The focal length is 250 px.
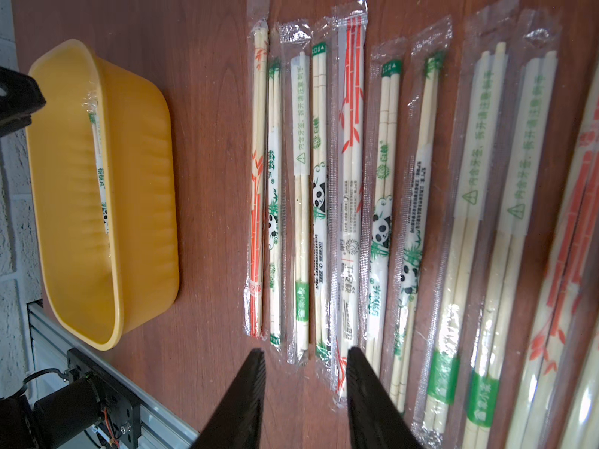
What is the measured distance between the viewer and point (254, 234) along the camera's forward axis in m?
0.20

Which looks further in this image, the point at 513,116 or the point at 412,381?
the point at 412,381

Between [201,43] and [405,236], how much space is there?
0.704 feet

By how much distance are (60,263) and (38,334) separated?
376 mm

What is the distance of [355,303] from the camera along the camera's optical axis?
6.34 inches

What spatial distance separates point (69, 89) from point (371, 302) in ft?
1.15

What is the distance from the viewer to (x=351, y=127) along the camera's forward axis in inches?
5.95

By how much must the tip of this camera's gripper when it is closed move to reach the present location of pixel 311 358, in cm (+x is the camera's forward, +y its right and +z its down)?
(9.3, 0.4, 4.3)

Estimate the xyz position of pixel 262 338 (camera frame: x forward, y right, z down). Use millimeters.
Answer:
(212, -30, 88)

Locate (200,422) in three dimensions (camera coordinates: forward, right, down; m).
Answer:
(0.275, -0.105, 0.198)

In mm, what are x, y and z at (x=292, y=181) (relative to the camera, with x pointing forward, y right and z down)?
(179, -5, -28)

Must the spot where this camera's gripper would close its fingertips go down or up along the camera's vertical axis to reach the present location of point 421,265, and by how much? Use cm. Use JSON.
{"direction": "up", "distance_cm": 2.8}

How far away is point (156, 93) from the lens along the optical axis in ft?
0.77

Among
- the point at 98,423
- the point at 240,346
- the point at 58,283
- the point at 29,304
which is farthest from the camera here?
the point at 29,304

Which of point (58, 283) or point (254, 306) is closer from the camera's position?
point (254, 306)

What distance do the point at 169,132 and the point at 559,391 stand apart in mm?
316

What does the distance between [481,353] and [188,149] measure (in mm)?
258

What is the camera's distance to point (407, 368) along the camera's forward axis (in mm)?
148

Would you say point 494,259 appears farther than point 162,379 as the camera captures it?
No

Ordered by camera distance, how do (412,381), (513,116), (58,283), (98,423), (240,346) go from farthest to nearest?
(98,423) → (58,283) → (240,346) → (412,381) → (513,116)

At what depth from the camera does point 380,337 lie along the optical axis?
156 millimetres

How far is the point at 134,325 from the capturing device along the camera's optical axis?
0.23 metres

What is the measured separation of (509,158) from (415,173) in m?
0.04

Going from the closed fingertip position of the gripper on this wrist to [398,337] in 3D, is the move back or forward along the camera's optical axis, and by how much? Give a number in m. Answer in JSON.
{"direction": "forward", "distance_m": 0.051}

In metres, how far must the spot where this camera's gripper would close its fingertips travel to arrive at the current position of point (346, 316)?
0.07

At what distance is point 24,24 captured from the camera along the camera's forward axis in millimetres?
384

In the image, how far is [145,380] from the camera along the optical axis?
32.9 centimetres
